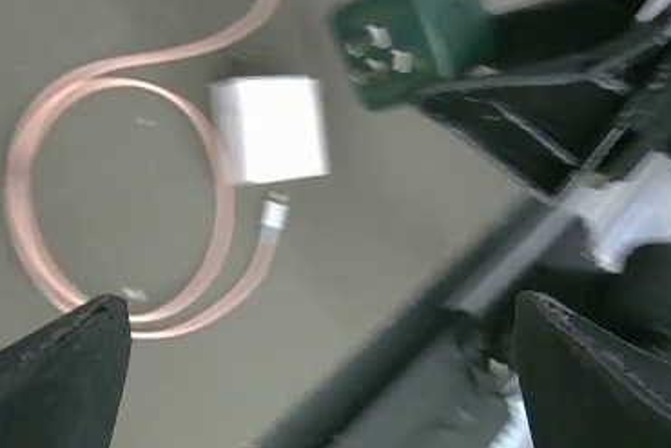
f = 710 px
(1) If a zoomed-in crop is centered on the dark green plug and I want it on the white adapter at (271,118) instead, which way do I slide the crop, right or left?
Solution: left
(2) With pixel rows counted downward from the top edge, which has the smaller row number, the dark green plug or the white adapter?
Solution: the dark green plug
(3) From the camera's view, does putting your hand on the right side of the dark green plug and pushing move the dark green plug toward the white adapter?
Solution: yes
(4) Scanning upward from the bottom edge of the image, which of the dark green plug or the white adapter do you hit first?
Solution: the white adapter
